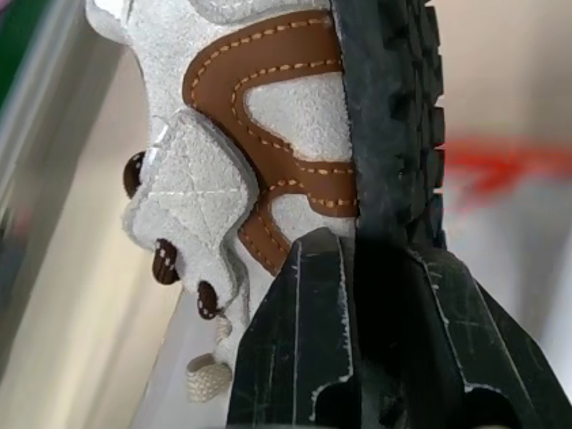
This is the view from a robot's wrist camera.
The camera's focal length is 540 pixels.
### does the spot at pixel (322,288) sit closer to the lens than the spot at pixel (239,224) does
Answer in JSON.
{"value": true}

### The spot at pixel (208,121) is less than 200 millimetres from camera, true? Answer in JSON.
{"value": true}

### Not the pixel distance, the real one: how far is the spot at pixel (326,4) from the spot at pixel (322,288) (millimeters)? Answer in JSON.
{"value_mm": 49}

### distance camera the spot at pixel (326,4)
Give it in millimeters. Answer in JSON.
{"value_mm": 93}

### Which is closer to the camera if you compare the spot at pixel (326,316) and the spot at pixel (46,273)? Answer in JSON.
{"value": "spot at pixel (326,316)"}

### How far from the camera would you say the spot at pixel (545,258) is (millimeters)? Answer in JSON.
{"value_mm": 204}

